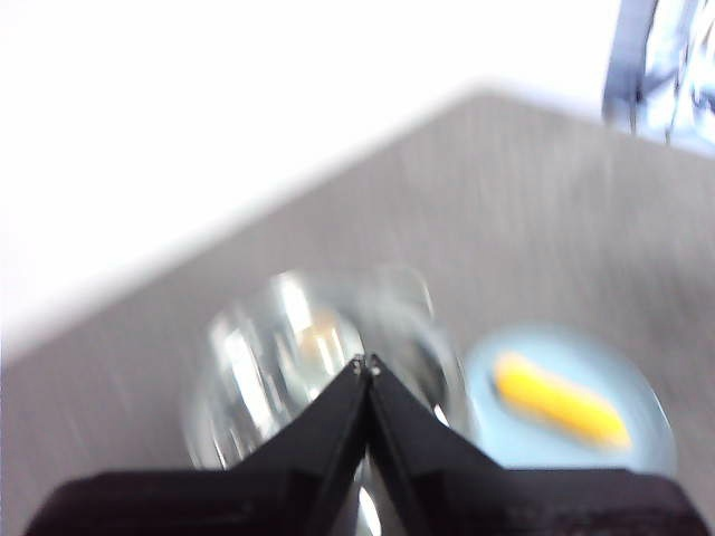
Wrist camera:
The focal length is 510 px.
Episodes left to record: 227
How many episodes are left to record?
There are 227 episodes left to record.
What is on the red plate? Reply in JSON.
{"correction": "The plate is light blue, not red", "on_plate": "a long yellow item that looks like corn"}
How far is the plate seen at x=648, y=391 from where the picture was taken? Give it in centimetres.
I'd say 54.8 centimeters.
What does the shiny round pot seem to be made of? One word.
Metal
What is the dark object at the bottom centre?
A black gripper
